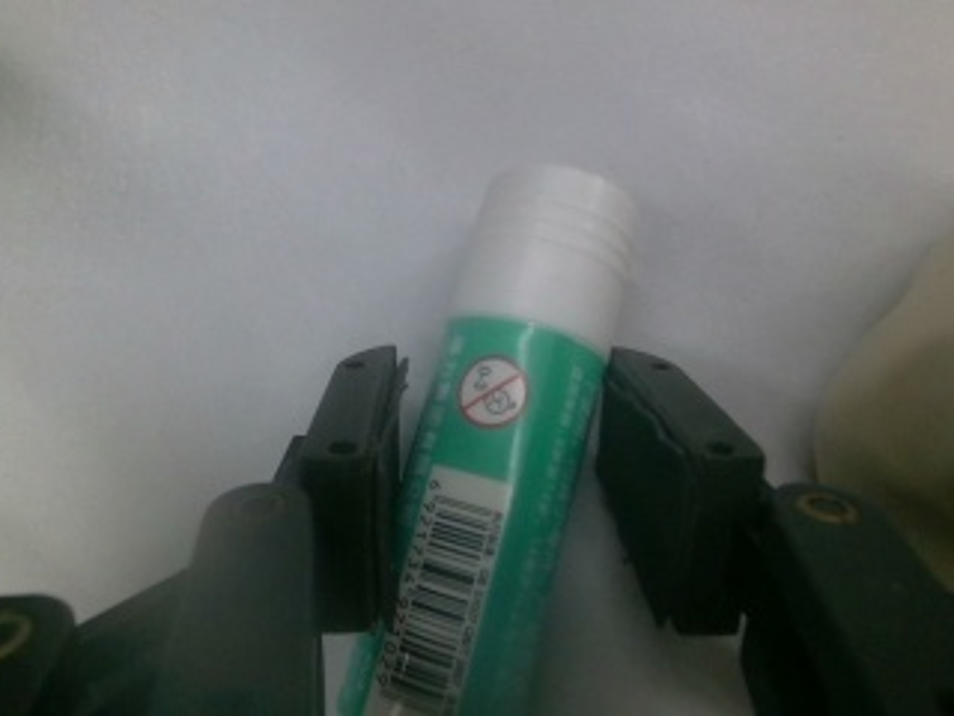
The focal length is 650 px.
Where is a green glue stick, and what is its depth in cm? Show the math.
Location: (445, 663)
Endpoints: (420, 430), (574, 475)
Apparent size = sqrt((574 - 420)^2 + (475 - 430)^2) = 160 px
Physical size ≈ 2.1 cm
Depth = focal length * physical size / apparent size = 650 * 2.1 / 160 = 8.5 cm
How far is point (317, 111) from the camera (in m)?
0.13
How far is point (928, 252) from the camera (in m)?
0.12
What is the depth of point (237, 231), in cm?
12.2
